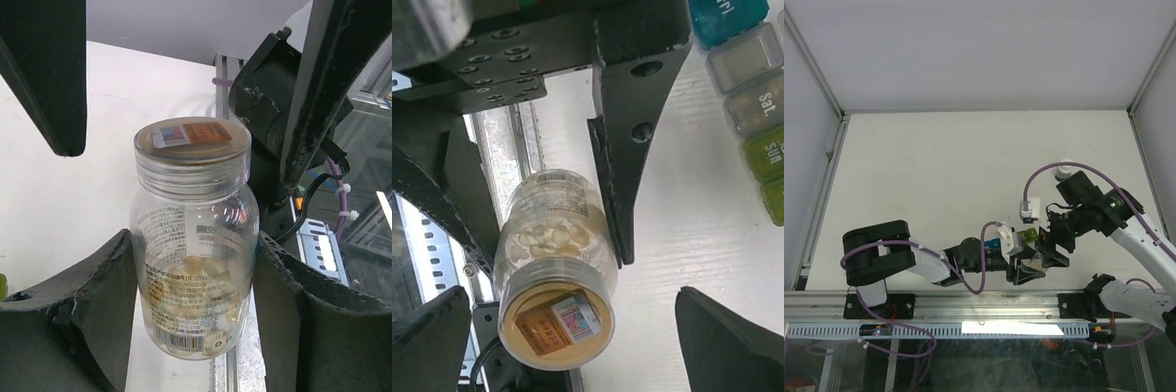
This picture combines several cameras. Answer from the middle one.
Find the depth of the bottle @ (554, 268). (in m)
Depth: 0.140 metres.
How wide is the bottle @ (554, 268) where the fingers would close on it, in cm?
The bottle @ (554, 268): about 4.8 centimetres.
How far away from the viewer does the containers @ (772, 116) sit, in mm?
243 millimetres, roughly.
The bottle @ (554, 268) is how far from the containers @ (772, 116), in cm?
About 17.8 centimetres.
